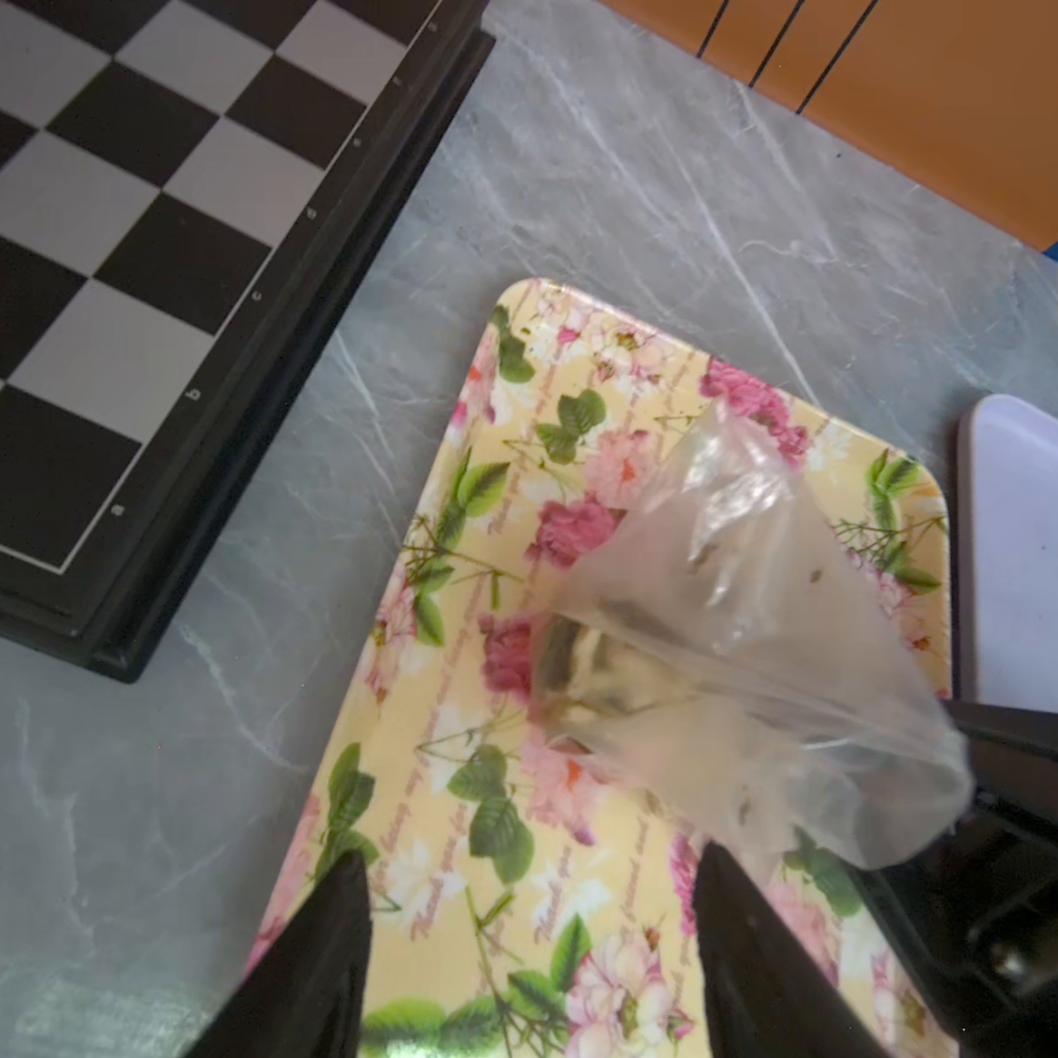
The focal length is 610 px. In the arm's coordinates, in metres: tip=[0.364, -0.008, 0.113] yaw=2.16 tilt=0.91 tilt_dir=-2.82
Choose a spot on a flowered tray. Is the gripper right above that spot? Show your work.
Flowered tray: pixel (534, 973)
Going straight down, the gripper lands at: (436, 847)
Error right in the image ~ 0.030 m
Error up in the image ~ -0.031 m
Image right, in the arm's axes = (cos(yaw), sin(yaw)) = (cos(2.16), sin(2.16)) = (-0.556, 0.831)
Image up, in the arm's axes = (-sin(yaw), cos(yaw)) = (-0.831, -0.556)
Move = error right * image right + error up * image up = 0.030 * (-0.556, 0.831) + (-0.031) * (-0.831, -0.556) = (0.009, 0.042) m
Goal = tip + move = (0.364, -0.008) + (0.009, 0.042) = (0.373, 0.034) m
Distance to move = sqrt(0.009**2 + 0.042**2) = 0.043 m
Lined up (within 0.02 m)? 0.043 >= 0.02, so no
